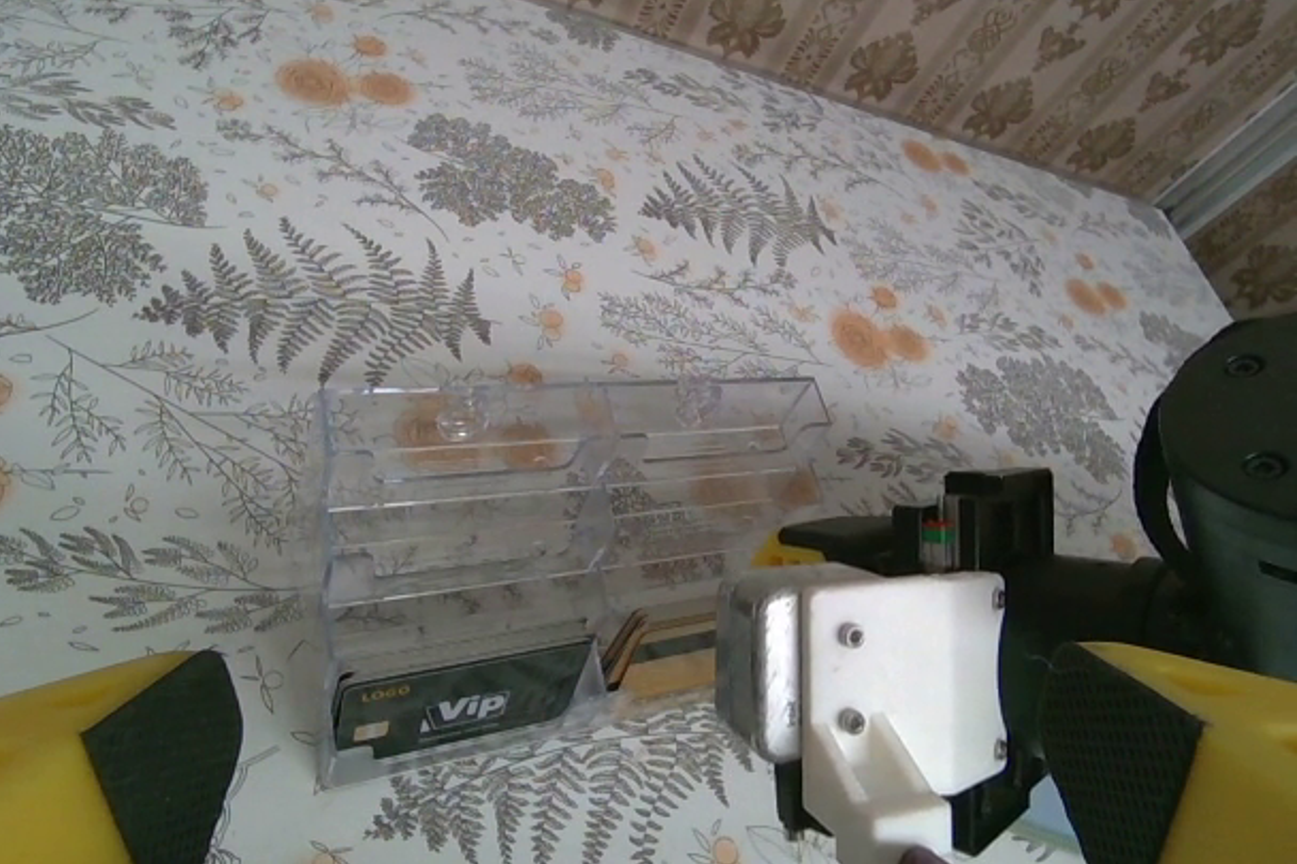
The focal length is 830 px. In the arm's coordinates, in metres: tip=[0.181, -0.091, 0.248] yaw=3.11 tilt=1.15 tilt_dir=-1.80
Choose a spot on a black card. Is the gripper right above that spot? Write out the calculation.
Black card: pixel (466, 705)
Going straight down, the gripper lands: below the image
Error right in the image ≈ 0.026 m
Error up in the image ≈ 0.057 m
Image right, in the arm's axes = (cos(yaw), sin(yaw)) = (cos(3.11), sin(3.11)) = (-1.000, 0.032)
Image up, in the arm's axes = (-sin(yaw), cos(yaw)) = (-0.032, -1.000)
Move = error right * image right + error up * image up = 0.026 * (-1.000, 0.032) + 0.057 * (-0.032, -1.000) = (-0.028, -0.056) m
New position = tip + move = (0.181, -0.091) + (-0.028, -0.056) = (0.153, -0.147) m
Distance to move = sqrt((-0.028)^2 + (-0.056)^2) = 0.063 m
Lined up (within 0.02 m)? 0.063 >= 0.02, so no
